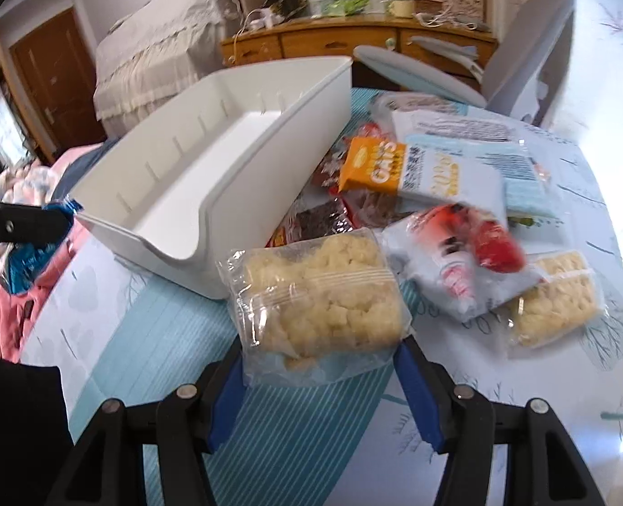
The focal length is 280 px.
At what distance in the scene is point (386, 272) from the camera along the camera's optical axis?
0.386 feet

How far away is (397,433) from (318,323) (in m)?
0.10

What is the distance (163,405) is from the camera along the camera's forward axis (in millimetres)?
65

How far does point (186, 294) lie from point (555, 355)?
30.1cm

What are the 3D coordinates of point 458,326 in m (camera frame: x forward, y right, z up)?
(0.165, 0.100, -0.049)

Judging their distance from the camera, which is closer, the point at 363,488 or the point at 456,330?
the point at 363,488

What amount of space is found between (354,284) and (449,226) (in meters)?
0.07

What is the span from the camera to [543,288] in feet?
0.44

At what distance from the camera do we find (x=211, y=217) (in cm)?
15.2

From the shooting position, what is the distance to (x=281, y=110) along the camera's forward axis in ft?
1.27

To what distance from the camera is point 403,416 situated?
0.455ft

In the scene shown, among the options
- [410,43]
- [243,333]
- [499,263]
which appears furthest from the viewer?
[410,43]

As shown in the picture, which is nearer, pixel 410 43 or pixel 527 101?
pixel 527 101

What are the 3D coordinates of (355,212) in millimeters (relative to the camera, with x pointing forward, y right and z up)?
(203, 32, 30)

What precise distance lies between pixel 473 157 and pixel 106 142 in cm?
124.0

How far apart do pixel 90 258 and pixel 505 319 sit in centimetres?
45.8

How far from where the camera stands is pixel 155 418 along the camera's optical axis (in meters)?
0.06

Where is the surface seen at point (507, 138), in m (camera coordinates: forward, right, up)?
(0.199, 0.184, 0.112)

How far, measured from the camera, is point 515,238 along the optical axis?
0.20 metres

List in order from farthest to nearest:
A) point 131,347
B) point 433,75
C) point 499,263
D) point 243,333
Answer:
point 433,75 > point 131,347 > point 499,263 > point 243,333

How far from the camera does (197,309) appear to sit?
8.23 inches

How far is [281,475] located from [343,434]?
0.157ft

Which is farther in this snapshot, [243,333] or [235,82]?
[235,82]
